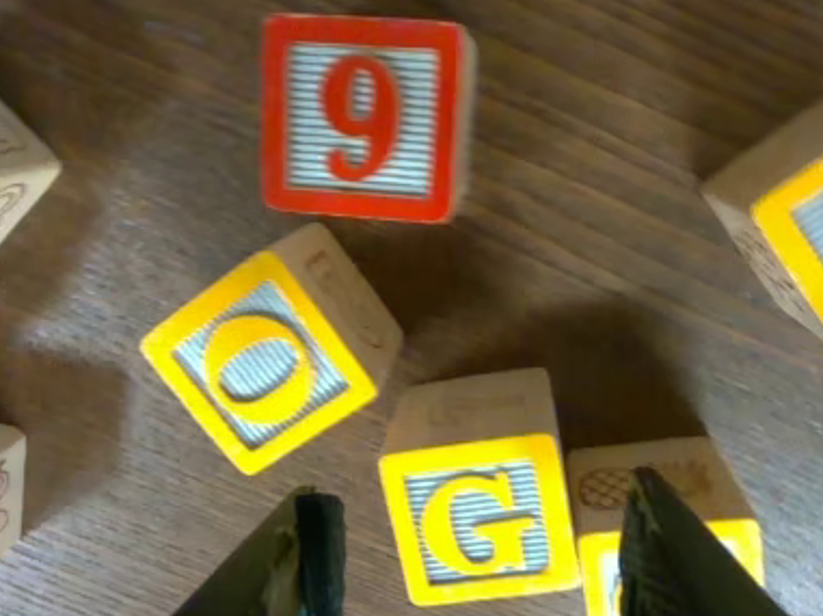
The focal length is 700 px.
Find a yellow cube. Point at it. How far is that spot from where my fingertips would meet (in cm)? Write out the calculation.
Where the fingertips would meet: at (449, 521), depth ≈ 9.5 cm
Yellow cube: at (271, 355), depth ≈ 11.7 cm
Forward = object depth − fingertip depth = 11.7 − 9.5 = 2.2 cm
Right of the fingertips ≈ -3.0 cm
Down from the fingertips ≈ -2.0 cm
Distance = √(forward² + right² + down²) = √(2.2² + (-3.0)² + (-2.0)²) = 4.2 cm
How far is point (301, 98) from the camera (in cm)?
10.7
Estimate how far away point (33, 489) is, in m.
0.164
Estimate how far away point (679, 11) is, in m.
0.127
